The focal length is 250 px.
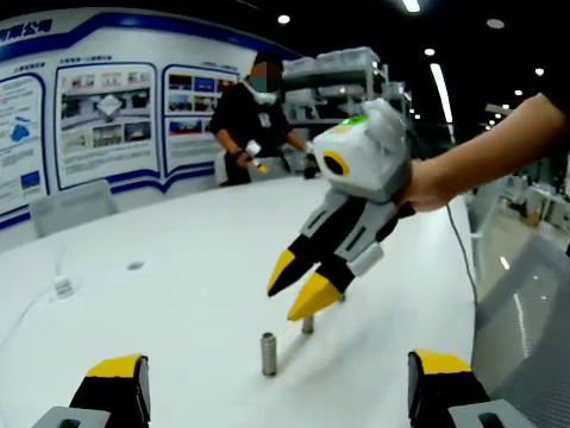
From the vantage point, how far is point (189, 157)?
91.99 inches

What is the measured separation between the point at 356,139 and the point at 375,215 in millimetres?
68

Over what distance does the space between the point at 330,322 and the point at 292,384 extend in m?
0.116

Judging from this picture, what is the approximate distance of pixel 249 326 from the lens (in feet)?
1.009

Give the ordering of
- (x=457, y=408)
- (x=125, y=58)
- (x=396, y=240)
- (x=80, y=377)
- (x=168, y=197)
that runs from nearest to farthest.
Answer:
(x=457, y=408), (x=80, y=377), (x=396, y=240), (x=125, y=58), (x=168, y=197)

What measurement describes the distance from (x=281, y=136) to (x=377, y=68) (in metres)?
1.604

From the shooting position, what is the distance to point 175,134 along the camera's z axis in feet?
7.072

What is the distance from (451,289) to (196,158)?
2.445m

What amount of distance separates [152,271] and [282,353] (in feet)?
1.053

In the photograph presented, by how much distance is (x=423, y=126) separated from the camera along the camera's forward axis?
15.035 ft

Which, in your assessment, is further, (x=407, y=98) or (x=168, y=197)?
(x=407, y=98)

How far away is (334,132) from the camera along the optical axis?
0.687 feet

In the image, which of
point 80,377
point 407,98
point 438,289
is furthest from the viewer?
point 407,98

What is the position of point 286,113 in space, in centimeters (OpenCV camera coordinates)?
(2.3, -121.0, 286.7)

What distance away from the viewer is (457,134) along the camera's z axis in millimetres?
4148

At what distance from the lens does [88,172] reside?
5.158 ft

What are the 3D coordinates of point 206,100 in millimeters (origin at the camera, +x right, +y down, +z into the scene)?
(-788, -1188, 2332)

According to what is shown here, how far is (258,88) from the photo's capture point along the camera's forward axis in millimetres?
1485

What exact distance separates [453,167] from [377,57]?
2753mm

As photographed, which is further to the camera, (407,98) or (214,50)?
(407,98)

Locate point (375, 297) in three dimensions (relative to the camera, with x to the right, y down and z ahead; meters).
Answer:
(0.145, 0.130, 0.368)

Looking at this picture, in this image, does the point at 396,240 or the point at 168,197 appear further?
the point at 168,197

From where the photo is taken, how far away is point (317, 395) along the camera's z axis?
20.2 centimetres
